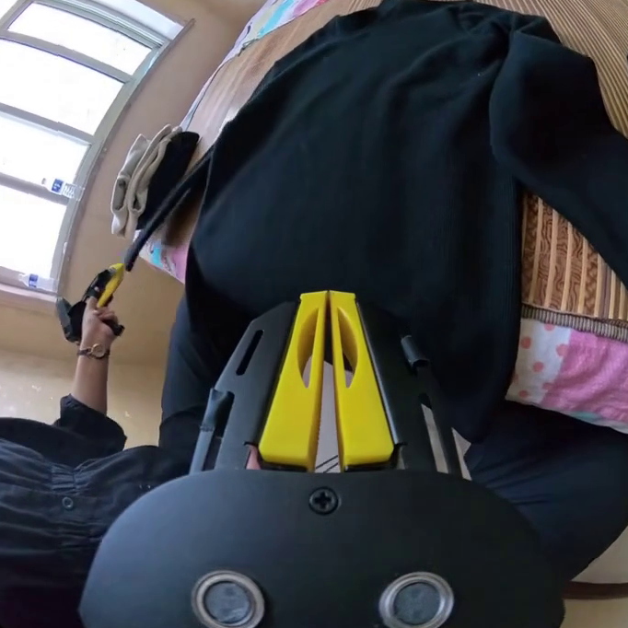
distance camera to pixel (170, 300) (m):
1.66
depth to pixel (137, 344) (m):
1.60
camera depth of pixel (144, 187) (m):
0.65
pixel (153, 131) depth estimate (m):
1.14
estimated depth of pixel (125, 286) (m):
1.42
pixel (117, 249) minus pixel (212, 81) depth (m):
0.49
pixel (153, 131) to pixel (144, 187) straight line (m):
0.95
